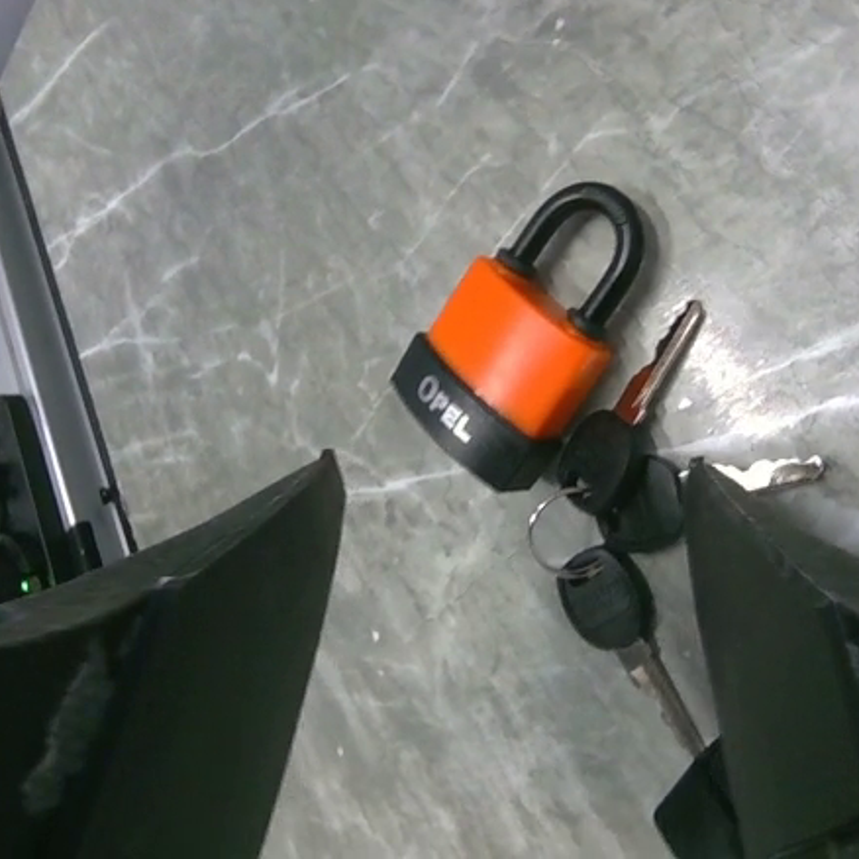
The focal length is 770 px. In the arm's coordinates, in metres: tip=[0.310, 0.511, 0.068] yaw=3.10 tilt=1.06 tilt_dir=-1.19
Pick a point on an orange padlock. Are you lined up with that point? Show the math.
Orange padlock: at (508, 363)
Going straight down, the gripper lands at: (607, 470)
Error right in the image ~ -0.018 m
Error up in the image ~ 0.024 m
Image right, in the arm's axes = (cos(yaw), sin(yaw)) = (cos(3.10), sin(3.10)) = (-0.999, 0.042)
Image up, in the arm's axes = (-sin(yaw), cos(yaw)) = (-0.042, -0.999)
Move = error right * image right + error up * image up = -0.018 * (-0.999, 0.042) + 0.024 * (-0.042, -0.999) = (0.017, -0.025) m
Goal = tip + move = (0.310, 0.511) + (0.017, -0.025) = (0.327, 0.486) m
Distance to move = sqrt(0.017**2 + (-0.025)**2) = 0.030 m
Lined up (within 0.02 m)? 0.030 >= 0.02, so no
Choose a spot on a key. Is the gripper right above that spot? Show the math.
Key: at (605, 452)
Going straight down, the gripper lands at: (607, 470)
Error right in the image ~ -0.001 m
Error up in the image ~ 0.004 m
Image right, in the arm's axes = (cos(yaw), sin(yaw)) = (cos(3.10), sin(3.10)) = (-0.999, 0.042)
Image up, in the arm's axes = (-sin(yaw), cos(yaw)) = (-0.042, -0.999)
Move = error right * image right + error up * image up = -0.001 * (-0.999, 0.042) + 0.004 * (-0.042, -0.999) = (0.001, -0.004) m
Goal = tip + move = (0.310, 0.511) + (0.001, -0.004) = (0.311, 0.507) m
Distance to move = sqrt(0.001**2 + (-0.004)**2) = 0.004 m
Lined up (within 0.02 m)? 0.004 < 0.02, so yes
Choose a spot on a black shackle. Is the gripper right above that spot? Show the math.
Black shackle: at (605, 201)
Going straight down, the gripper lands at: (607, 470)
Error right in the image ~ 0.001 m
Error up in the image ~ 0.061 m
Image right, in the arm's axes = (cos(yaw), sin(yaw)) = (cos(3.10), sin(3.10)) = (-0.999, 0.042)
Image up, in the arm's axes = (-sin(yaw), cos(yaw)) = (-0.042, -0.999)
Move = error right * image right + error up * image up = 0.001 * (-0.999, 0.042) + 0.061 * (-0.042, -0.999) = (-0.004, -0.061) m
Goal = tip + move = (0.310, 0.511) + (-0.004, -0.061) = (0.306, 0.450) m
Distance to move = sqrt((-0.004)**2 + (-0.061)**2) = 0.061 m
Lined up (within 0.02 m)? 0.061 >= 0.02, so no
